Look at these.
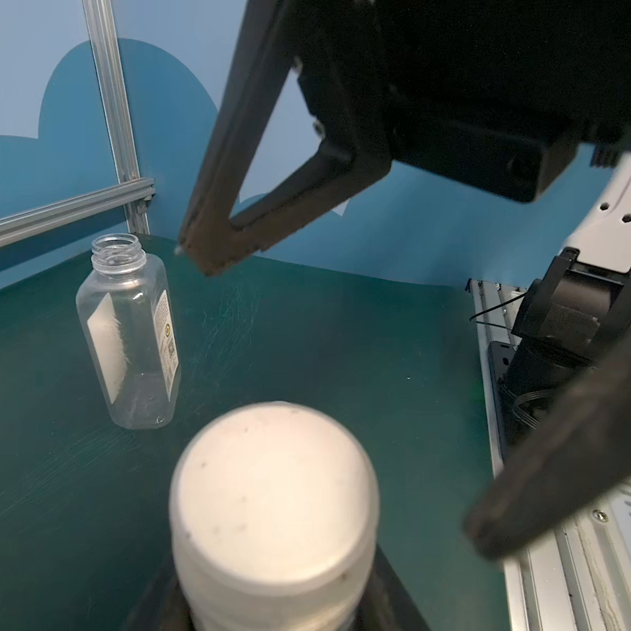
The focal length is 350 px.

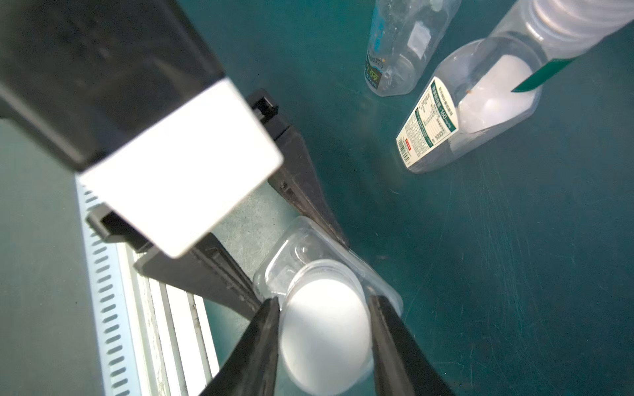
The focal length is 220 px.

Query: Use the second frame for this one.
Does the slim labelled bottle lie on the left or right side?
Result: right
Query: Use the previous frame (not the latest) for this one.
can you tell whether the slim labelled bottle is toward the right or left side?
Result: left
